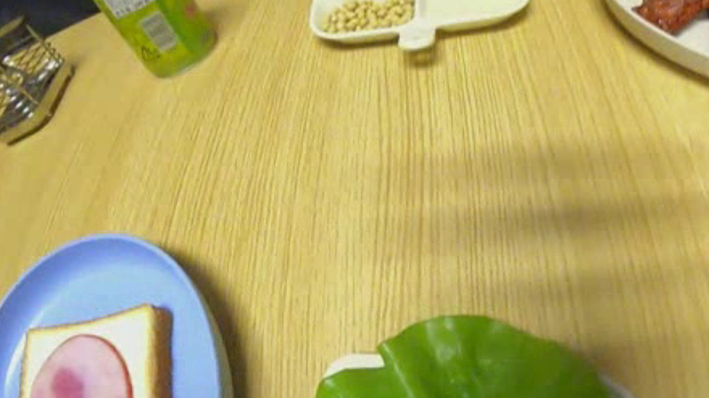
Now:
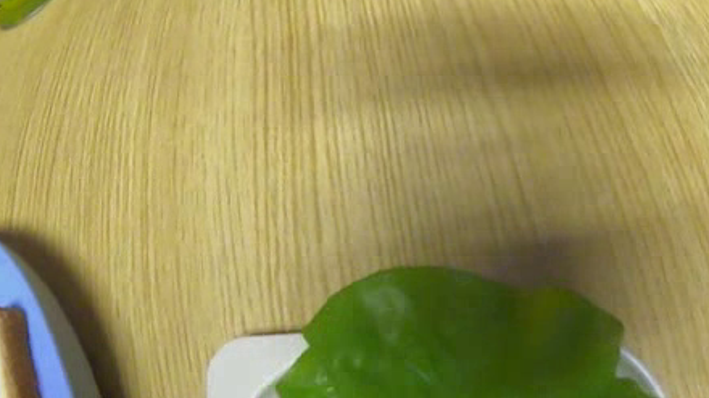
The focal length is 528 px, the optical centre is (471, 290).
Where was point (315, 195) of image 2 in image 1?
[419, 264]
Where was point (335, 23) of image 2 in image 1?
[443, 131]
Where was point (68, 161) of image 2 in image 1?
[220, 208]
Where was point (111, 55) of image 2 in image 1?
[261, 127]
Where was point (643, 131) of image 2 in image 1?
[665, 236]
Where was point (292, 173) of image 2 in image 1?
[404, 245]
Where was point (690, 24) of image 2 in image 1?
out of view
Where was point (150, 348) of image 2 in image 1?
[274, 358]
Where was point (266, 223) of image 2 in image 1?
[380, 279]
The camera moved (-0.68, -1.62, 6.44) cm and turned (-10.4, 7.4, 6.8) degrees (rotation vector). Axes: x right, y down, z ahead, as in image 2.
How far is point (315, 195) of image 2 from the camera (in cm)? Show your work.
In image 1: (419, 264)
Lens distortion: too large to triangulate
Estimated depth: about 17.3 cm
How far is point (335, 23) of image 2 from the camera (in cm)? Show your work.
In image 1: (443, 131)
Lens distortion: too large to triangulate
Estimated depth: about 18.9 cm
